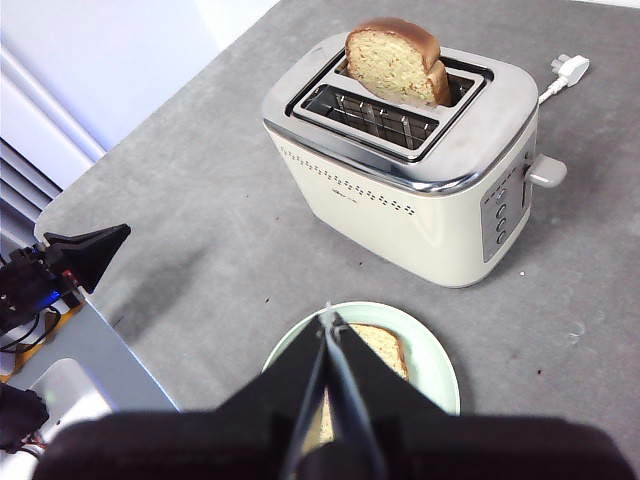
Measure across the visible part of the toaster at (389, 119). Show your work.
True size ≈ 29.2 cm
Edges: (305, 54), (524, 223)
Size in the image = sqrt((524 - 305)^2 + (223 - 54)^2) = 277 px
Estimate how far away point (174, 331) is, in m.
0.565
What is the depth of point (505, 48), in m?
0.675
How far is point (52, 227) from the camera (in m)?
0.761
